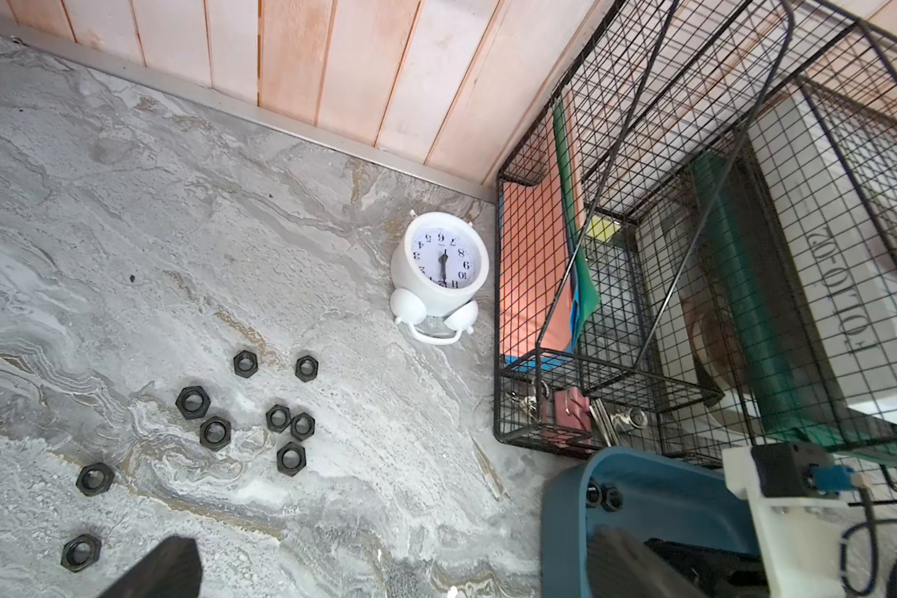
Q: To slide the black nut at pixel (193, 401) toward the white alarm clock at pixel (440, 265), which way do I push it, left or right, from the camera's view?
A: right
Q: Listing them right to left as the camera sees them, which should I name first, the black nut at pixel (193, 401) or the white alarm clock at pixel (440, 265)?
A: the white alarm clock
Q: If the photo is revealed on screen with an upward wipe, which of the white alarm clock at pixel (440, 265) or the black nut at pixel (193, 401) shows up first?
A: the black nut
